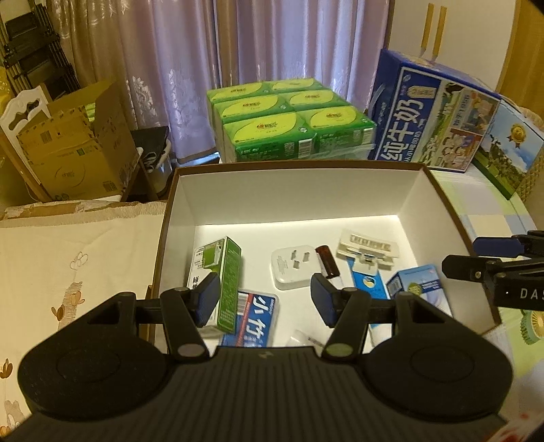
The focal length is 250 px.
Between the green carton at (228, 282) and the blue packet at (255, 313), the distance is 4.6 centimeters.
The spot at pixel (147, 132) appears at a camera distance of 134.6 centimeters.
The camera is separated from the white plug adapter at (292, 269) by 30.7 centimeters.
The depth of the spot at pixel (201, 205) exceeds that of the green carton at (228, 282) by 7.1 centimeters.
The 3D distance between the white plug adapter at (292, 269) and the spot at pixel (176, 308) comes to 23.6 centimeters.
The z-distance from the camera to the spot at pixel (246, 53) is 111.5 centimeters.
